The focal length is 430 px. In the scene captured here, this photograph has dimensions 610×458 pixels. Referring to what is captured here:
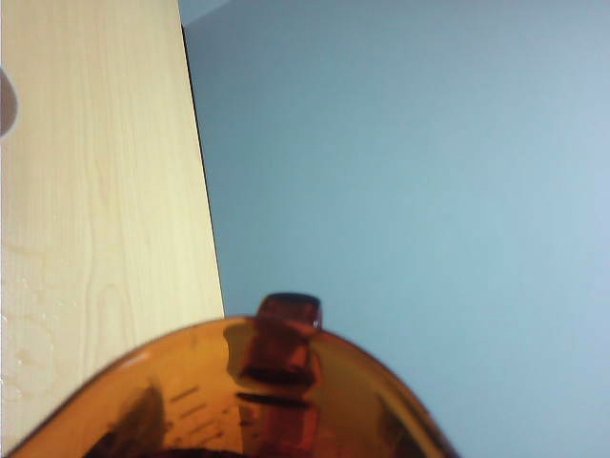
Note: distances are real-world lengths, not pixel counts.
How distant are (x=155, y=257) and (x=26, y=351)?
182mm

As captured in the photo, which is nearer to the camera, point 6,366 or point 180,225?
point 6,366

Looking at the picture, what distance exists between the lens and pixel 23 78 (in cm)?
39.2

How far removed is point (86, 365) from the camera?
361 millimetres

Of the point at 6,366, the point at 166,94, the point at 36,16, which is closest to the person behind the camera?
the point at 6,366

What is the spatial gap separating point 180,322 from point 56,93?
266 millimetres

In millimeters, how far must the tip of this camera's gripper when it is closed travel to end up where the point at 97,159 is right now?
425

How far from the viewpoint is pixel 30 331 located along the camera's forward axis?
32.4 cm

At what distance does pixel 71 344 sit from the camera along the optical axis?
13.95 inches

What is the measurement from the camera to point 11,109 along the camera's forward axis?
0.261 metres

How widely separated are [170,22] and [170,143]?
24.7cm

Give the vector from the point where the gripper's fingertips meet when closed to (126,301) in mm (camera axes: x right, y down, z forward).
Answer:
(-170, 34, 327)

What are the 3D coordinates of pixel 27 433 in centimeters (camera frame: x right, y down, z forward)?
(-19.6, 14.2, 29.8)

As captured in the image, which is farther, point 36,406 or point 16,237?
point 16,237

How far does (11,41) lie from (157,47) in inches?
10.59

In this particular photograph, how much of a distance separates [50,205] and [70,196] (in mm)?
25

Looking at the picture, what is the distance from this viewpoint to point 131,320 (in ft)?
1.385

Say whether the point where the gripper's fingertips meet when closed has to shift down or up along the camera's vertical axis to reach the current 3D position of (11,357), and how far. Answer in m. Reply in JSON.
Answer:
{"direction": "down", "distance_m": 0.054}

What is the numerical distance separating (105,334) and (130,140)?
232 mm

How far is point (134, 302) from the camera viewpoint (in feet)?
1.423

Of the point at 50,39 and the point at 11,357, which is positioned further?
the point at 50,39

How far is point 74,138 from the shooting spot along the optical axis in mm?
428

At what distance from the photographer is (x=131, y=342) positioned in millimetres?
413

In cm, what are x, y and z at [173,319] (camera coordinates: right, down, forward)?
(-15.1, 10.1, 48.1)

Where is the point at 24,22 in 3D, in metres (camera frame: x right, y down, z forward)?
(-0.273, -0.196, 0.412)

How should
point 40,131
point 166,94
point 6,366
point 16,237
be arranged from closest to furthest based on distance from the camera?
point 6,366 < point 16,237 < point 40,131 < point 166,94
